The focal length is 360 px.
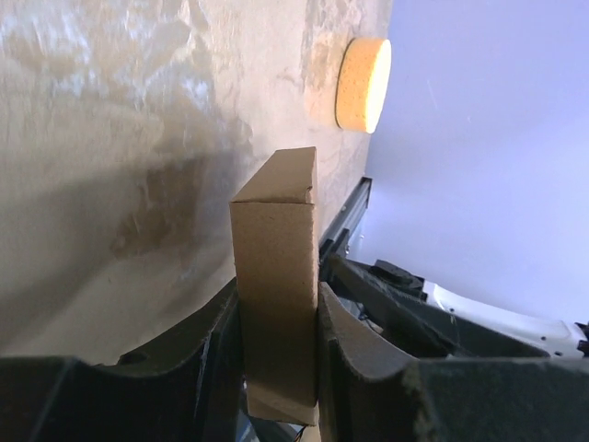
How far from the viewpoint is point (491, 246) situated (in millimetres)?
756

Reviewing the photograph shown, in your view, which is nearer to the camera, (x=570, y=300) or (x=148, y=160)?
(x=148, y=160)

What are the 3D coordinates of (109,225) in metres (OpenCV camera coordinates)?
(-0.080, 0.000, 0.150)

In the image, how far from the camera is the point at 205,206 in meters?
0.214

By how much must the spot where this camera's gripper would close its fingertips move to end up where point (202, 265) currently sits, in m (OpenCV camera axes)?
(-0.054, 0.002, 0.079)

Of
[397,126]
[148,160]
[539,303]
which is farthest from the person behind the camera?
[539,303]

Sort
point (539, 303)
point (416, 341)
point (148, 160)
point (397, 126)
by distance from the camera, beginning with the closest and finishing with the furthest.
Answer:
point (148, 160)
point (416, 341)
point (397, 126)
point (539, 303)

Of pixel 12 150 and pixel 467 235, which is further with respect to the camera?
pixel 467 235

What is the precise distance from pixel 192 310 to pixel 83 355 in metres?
0.081

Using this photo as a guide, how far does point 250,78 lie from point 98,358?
0.177 m

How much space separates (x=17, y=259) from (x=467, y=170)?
73.6 cm

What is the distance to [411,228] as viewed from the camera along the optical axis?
81.8 centimetres

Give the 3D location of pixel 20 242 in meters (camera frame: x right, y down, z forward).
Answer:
(-0.092, 0.006, 0.116)

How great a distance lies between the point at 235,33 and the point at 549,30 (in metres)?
0.600

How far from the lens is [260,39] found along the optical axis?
22.5cm

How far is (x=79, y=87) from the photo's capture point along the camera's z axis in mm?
122

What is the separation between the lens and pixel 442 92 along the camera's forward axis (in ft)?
2.155

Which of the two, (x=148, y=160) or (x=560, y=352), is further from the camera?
(x=560, y=352)

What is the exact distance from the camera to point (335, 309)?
0.104m

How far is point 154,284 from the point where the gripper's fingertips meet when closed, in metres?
0.078

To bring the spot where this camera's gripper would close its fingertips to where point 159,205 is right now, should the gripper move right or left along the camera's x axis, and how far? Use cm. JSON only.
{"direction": "left", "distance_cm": 6.1}

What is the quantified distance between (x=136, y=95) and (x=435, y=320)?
0.603 ft

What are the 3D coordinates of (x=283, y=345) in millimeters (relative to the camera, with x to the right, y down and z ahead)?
(-5, 40, 118)

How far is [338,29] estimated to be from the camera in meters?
0.360

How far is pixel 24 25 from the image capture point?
10.2 cm

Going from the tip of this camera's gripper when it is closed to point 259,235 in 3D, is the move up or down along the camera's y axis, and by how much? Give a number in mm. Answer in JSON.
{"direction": "up", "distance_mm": 21}

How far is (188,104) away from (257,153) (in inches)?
3.45
